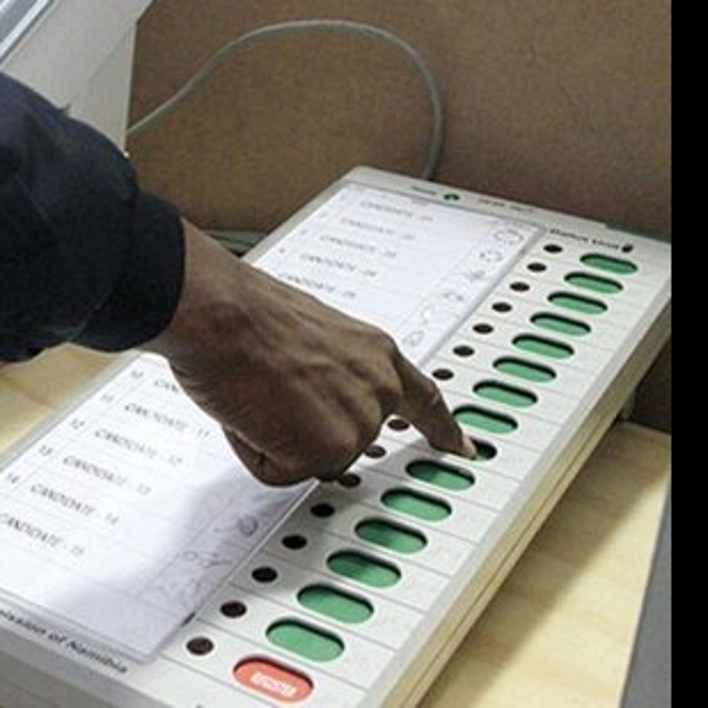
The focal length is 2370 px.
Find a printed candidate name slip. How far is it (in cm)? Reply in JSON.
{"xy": [175, 468], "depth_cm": 126.7}
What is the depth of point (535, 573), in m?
1.30
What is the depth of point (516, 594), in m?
1.28
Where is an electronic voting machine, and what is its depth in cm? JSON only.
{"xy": [296, 562], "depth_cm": 120.5}
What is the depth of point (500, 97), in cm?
156.2
